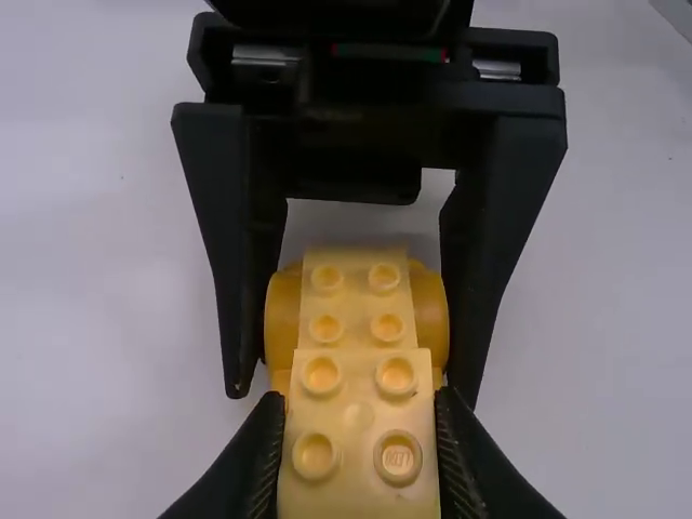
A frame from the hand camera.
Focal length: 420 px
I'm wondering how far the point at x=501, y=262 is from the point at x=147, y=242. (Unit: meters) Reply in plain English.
The actual distance between the point at x=147, y=242 and the point at x=501, y=262 is close to 0.146 meters.
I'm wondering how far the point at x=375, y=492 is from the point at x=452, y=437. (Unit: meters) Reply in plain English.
The actual distance between the point at x=452, y=437 and the point at x=375, y=492 is close to 0.020 meters.
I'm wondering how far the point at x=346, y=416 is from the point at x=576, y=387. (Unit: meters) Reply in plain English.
The actual distance between the point at x=576, y=387 and the point at x=346, y=416 is close to 0.098 meters.
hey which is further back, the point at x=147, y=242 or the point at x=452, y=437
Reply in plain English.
From the camera's viewpoint, the farther of the point at x=147, y=242 and the point at x=452, y=437 is the point at x=147, y=242.
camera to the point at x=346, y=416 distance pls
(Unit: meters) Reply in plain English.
Measured from the camera, the point at x=346, y=416 is 0.089 meters away.
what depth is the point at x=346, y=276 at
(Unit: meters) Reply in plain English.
The point at x=346, y=276 sits 0.124 meters from the camera.
